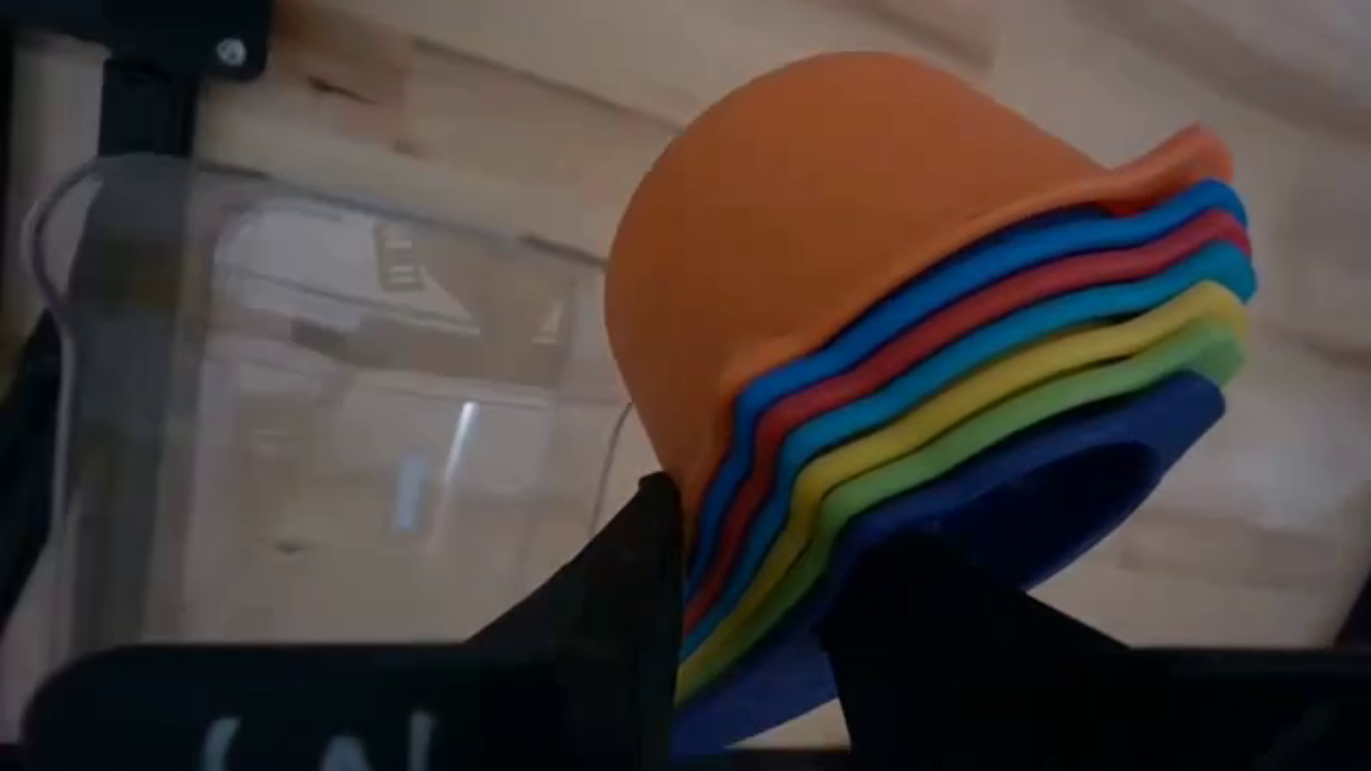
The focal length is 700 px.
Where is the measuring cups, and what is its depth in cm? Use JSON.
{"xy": [922, 322], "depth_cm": 7.5}
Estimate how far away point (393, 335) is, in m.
0.30
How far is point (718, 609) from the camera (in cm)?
8.9
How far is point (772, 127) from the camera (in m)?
0.09
